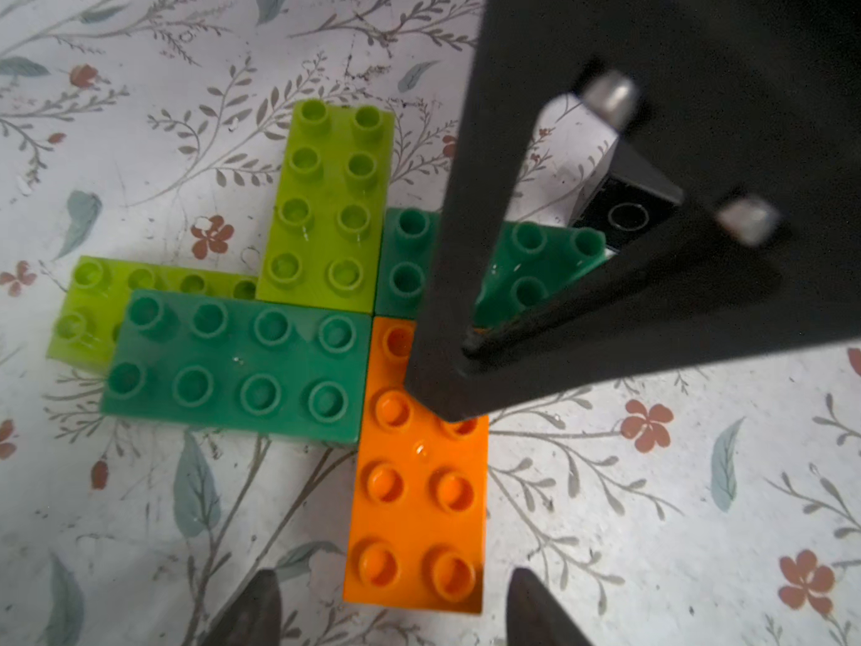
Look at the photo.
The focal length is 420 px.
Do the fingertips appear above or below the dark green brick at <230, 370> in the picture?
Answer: Below
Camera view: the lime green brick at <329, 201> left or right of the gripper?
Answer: Left
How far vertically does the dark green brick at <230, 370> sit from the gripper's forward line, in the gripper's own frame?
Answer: 0.036 m up
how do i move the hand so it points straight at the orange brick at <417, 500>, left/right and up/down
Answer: 0.004 m to the right; 0.013 m up
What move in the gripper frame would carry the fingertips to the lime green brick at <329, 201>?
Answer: 0.020 m to the left; 0.070 m up; 0.064 m forward
